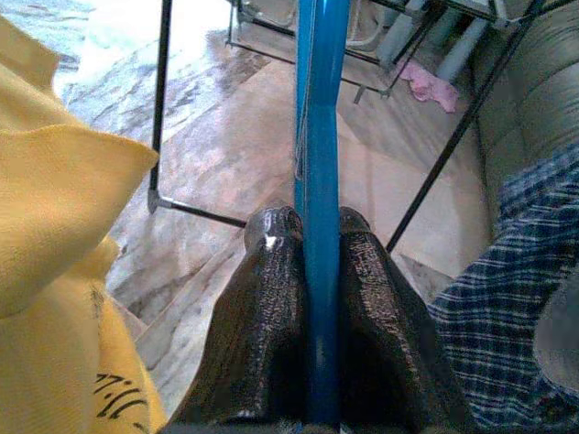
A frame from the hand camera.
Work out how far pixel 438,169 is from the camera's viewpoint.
78.3 cm
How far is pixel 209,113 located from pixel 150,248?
42.7 cm
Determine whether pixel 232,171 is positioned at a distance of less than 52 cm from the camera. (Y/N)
N
